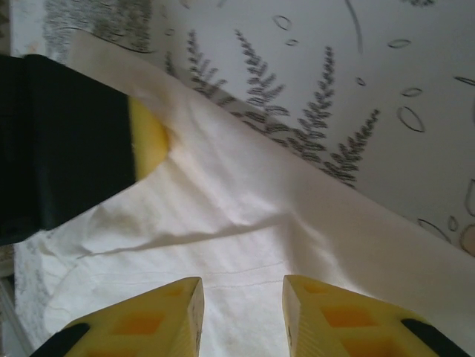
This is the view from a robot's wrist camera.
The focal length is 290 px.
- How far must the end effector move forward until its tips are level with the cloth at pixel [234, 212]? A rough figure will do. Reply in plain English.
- Still 0.05m.
